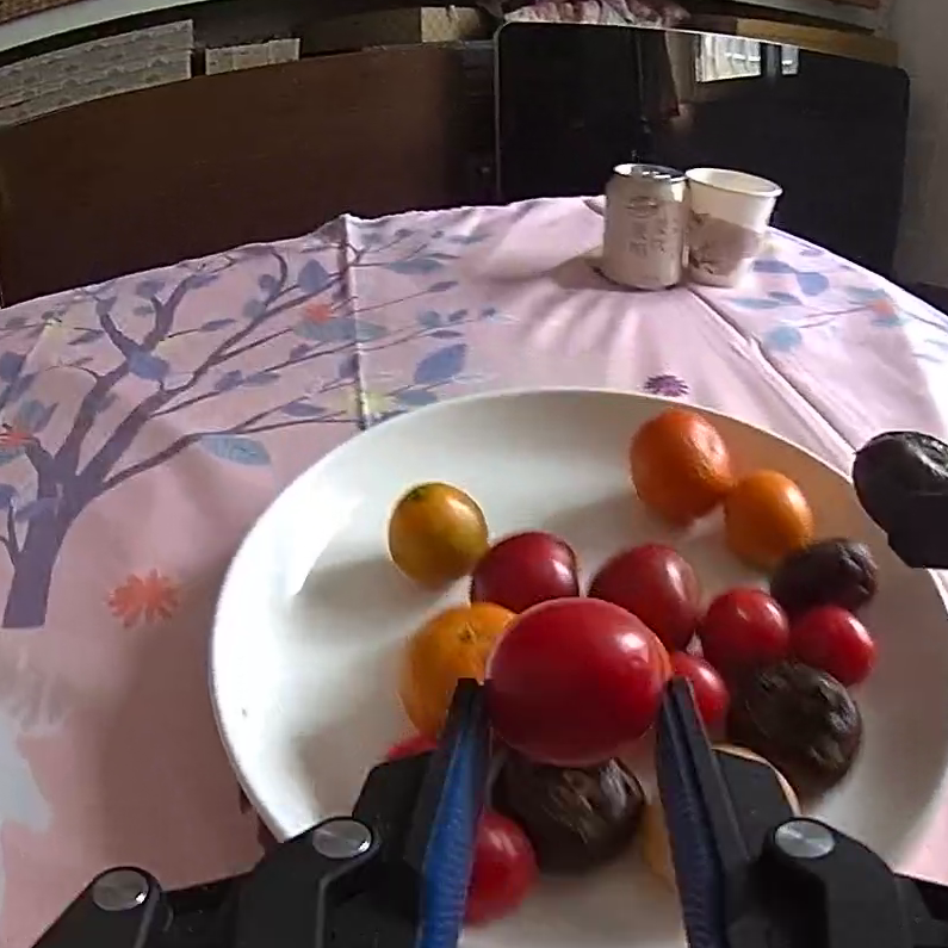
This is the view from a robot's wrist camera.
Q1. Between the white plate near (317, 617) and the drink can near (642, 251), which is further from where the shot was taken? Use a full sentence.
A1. As for the drink can near (642, 251) and the white plate near (317, 617), the farther away is the drink can.

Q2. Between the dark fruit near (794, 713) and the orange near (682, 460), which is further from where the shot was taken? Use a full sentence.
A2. As for the orange near (682, 460) and the dark fruit near (794, 713), the farther away is the orange.

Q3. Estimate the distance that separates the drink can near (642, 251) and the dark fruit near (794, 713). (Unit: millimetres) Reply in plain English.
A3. Straight-line distance, the drink can near (642, 251) to the dark fruit near (794, 713): 414 millimetres.

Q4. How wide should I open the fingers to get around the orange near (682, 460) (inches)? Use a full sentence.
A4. A gripper closing on the orange near (682, 460) needs an opening of about 1.7 inches.

